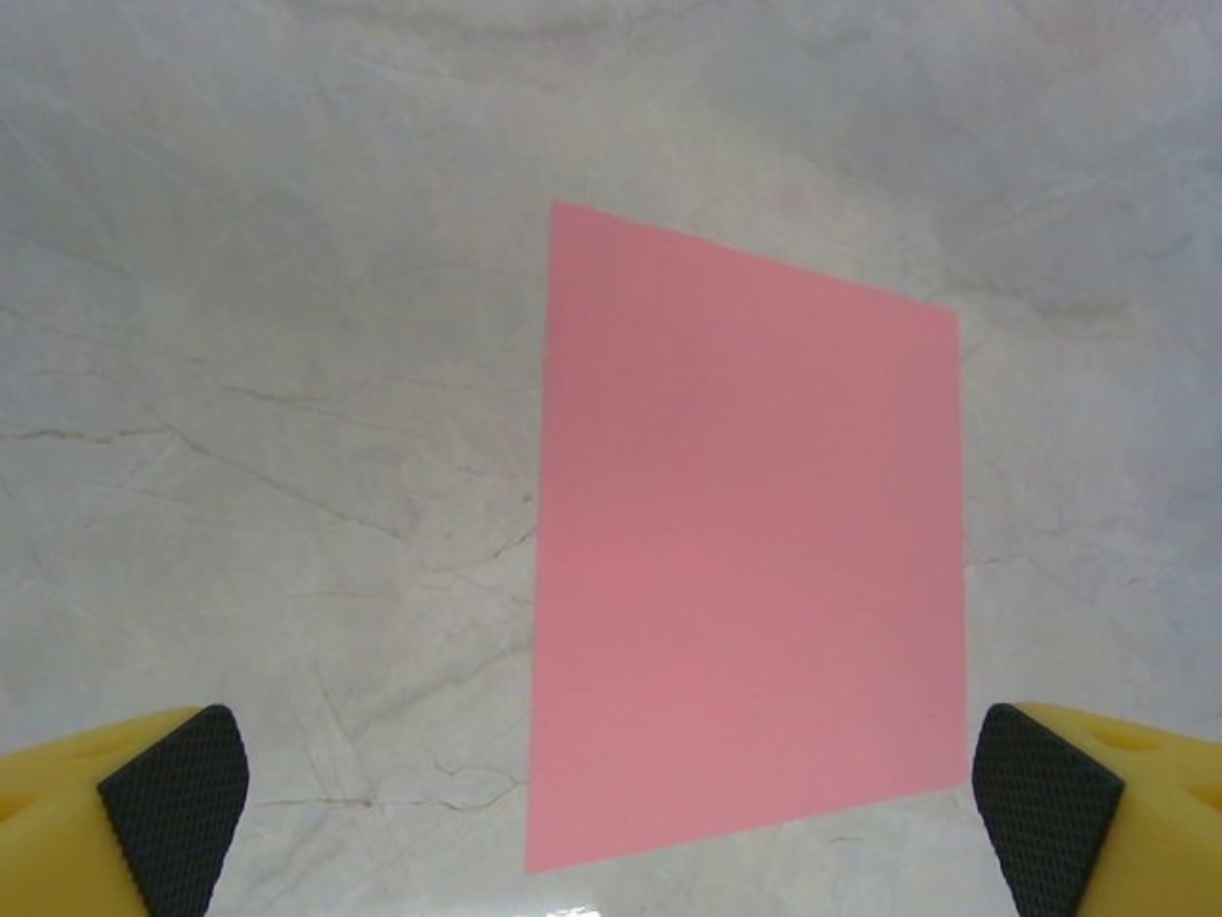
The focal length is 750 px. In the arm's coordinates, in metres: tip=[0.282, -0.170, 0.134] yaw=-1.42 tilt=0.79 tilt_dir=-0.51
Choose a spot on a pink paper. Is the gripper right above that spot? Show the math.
Pink paper: pixel (749, 619)
Going straight down, the gripper lands at: (363, 655)
Gap right in the picture: about 0.128 m
Gap up in the picture: about 0.004 m
Picture right, in the arm's axes = (cos(yaw), sin(yaw)) = (cos(-1.42), sin(-1.42)) = (0.150, -0.989)
Picture up, in the arm's axes = (-sin(yaw), cos(yaw)) = (0.989, 0.150)
Move = gap right * picture right + gap up * picture up = 0.128 * (0.150, -0.989) + 0.004 * (0.989, 0.150) = (0.023, -0.126) m
Goal = tip + move = (0.282, -0.170) + (0.023, -0.126) = (0.305, -0.296) m
Length of the move = sqrt(0.023^2 + (-0.126)^2) = 0.128 m
Lined up (within 0.02 m)? 0.128 >= 0.02, so no
